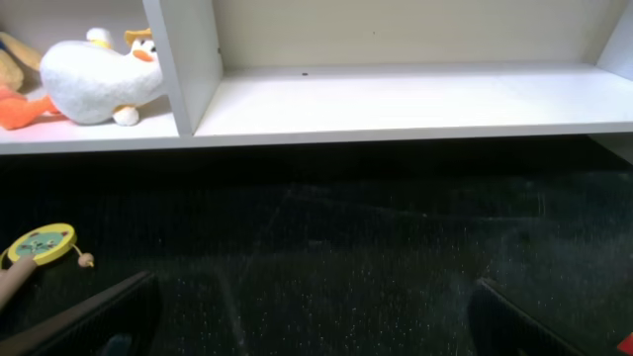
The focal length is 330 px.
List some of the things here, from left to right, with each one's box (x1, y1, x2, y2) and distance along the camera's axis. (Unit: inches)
white shelf: [0, 97, 180, 154]; 12.0 in
yellow rattle drum: [0, 223, 94, 311]; 11.5 in
white duck plush toy: [41, 29, 165, 126]; 11.1 in
white shelf: [195, 64, 633, 145]; 13.8 in

